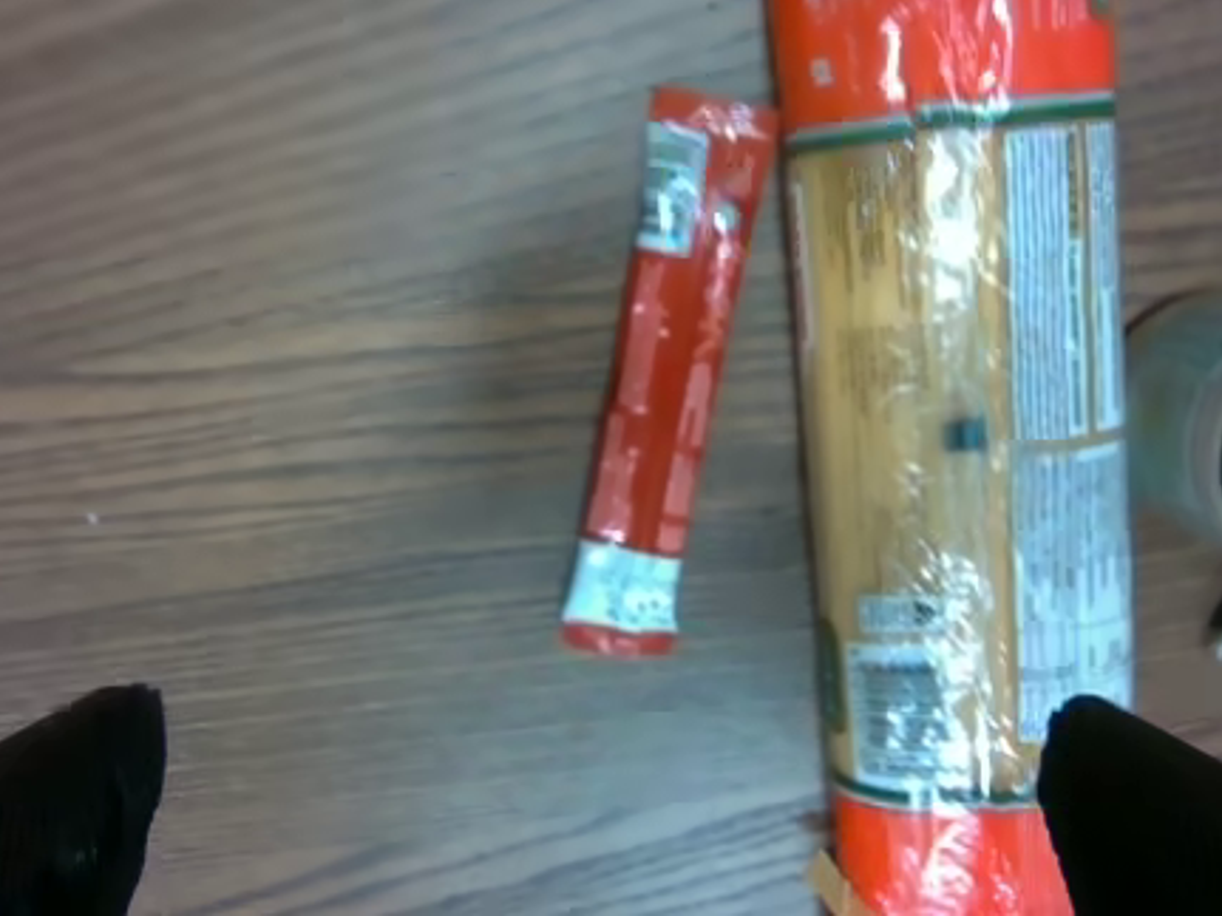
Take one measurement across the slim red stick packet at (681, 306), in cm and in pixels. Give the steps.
Real size ≈ 15.5 cm
Opposite edges: (621, 654), (717, 101)
Size in pixels = sqrt((717 - 621)^2 + (654 - 101)^2) = 561 px
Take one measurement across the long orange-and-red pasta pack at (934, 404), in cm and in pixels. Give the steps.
Real size ≈ 7.7 cm
Opposite edges: (800, 409), (1121, 398)
Size in pixels = sqrt((1121 - 800)^2 + (409 - 398)^2) = 321 px
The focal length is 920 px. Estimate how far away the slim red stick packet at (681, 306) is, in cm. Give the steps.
Distance = focal length * real size / size in pixels = 920 * 15.5 / 561 = 25.4 cm
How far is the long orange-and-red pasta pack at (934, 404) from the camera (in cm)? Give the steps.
Distance = focal length * real size / size in pixels = 920 * 7.7 / 321 = 22.1 cm
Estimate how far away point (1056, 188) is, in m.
0.212
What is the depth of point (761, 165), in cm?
24.3
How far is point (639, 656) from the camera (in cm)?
27.5
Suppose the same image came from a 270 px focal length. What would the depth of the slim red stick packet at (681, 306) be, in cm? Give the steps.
Distance = focal length * real size / size in pixels = 270 * 15.5 / 561 = 7.5 cm
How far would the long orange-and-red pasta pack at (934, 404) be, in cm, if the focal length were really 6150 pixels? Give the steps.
Distance = focal length * real size / size in pixels = 6150 * 7.7 / 321 = 147.5 cm
